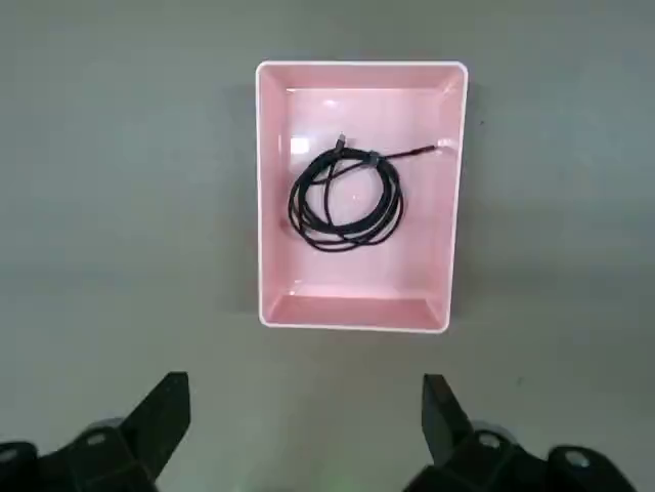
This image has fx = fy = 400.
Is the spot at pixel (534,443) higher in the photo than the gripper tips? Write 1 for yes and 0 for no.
0.

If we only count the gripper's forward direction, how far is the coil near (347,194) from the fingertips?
Around 17.2 in to go.

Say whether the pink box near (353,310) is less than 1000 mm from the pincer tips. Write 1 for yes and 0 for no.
1

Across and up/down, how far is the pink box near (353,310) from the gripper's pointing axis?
Move 1.4 in right and 3.3 in down.

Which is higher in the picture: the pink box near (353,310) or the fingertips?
In the picture, the pink box near (353,310) appears higher than the fingertips.

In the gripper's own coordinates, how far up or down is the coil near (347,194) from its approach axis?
You'd move 3.1 in up.

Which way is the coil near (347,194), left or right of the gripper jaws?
Right for the coil near (347,194).

